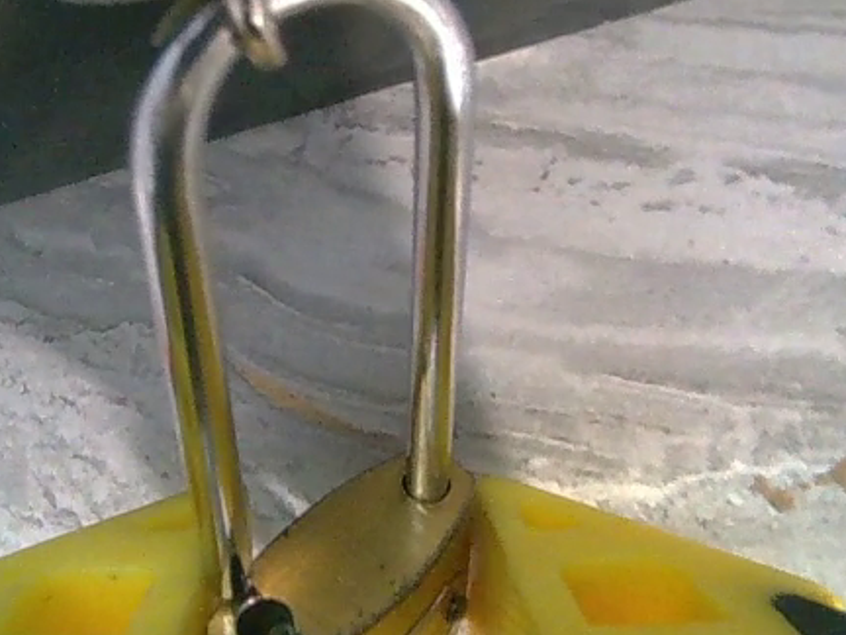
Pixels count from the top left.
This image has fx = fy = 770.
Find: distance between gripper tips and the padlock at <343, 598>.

That's about 21mm.

